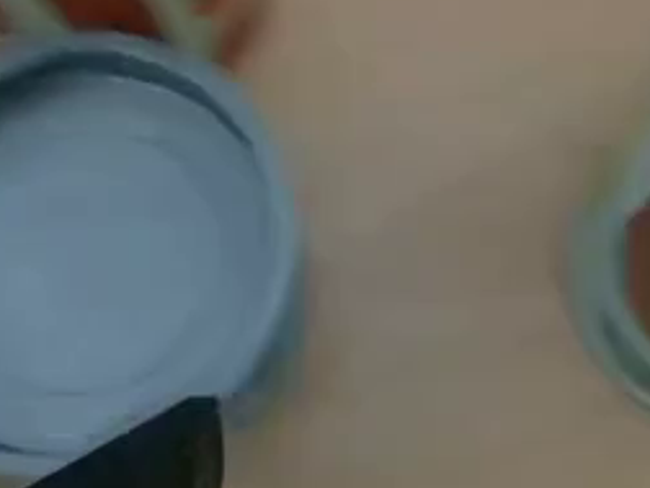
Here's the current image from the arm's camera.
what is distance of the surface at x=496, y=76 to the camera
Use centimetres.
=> Looks like 15.8 centimetres.
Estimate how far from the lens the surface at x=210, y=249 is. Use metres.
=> Looks like 0.120 metres.
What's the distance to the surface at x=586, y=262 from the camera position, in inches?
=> Depth: 5.5 inches.
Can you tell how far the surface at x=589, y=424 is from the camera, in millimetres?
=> Its depth is about 140 millimetres.
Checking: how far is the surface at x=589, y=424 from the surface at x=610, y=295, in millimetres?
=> Around 25 millimetres.
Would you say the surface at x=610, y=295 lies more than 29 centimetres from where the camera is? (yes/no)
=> No
